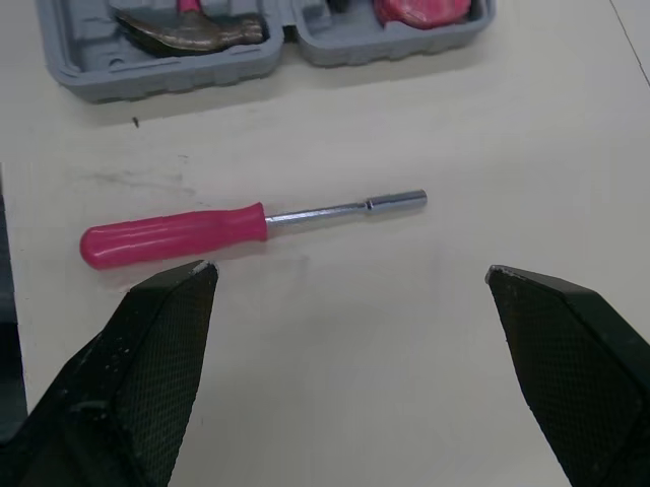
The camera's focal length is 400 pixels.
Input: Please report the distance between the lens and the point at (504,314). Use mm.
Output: Depth: 94 mm.
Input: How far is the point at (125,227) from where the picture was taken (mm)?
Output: Somewhere near 186 mm.
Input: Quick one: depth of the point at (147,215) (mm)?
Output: About 207 mm from the camera.
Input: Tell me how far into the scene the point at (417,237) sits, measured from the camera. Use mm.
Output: The camera is 219 mm from the point at (417,237).
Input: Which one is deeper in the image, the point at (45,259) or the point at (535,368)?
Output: It would be the point at (45,259).
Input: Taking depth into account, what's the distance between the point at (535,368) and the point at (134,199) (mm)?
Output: Estimated: 198 mm.
